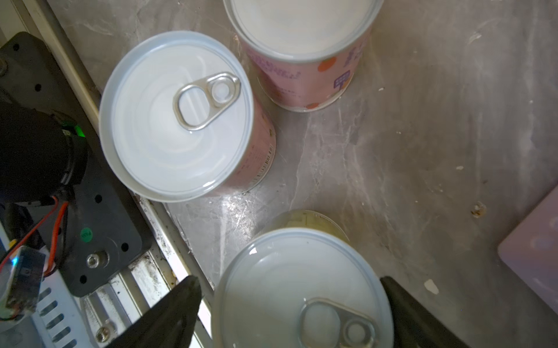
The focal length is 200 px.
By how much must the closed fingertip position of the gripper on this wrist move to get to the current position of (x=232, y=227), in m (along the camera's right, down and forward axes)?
(-0.039, -0.014, 0.051)

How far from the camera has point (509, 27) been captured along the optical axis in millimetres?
135

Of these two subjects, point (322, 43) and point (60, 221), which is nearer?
point (322, 43)

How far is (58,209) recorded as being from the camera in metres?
0.147

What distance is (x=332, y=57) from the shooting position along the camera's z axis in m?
0.089

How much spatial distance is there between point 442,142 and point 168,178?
170 mm

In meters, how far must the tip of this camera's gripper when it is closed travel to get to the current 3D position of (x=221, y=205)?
0.077

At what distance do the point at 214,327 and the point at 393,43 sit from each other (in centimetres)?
19.4

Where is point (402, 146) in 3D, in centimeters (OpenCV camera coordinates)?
(8.3, -1.8, 13.8)

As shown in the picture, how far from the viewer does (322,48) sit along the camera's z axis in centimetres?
8.6

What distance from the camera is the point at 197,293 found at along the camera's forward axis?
10.0cm

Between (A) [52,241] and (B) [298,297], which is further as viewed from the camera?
(A) [52,241]

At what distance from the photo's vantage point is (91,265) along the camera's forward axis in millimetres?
142

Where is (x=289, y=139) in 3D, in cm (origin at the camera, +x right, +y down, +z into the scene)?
(0.4, -2.5, 14.5)

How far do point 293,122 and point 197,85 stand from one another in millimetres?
73

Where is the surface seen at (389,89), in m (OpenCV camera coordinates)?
(0.076, -0.057, 0.140)

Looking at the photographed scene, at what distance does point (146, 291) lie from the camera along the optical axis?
0.150m

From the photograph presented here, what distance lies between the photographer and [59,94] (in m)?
0.153

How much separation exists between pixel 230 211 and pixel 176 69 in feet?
0.300

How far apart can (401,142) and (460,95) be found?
5.0 centimetres

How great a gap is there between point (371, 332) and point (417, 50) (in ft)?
0.543

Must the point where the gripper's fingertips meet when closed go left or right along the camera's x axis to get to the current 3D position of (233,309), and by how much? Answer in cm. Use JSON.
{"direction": "left", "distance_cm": 2.2}

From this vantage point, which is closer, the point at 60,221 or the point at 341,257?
the point at 341,257

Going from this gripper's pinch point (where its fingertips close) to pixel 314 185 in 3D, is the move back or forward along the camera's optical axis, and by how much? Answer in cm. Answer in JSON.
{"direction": "forward", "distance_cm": 4.7}

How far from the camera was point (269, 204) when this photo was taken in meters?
0.145
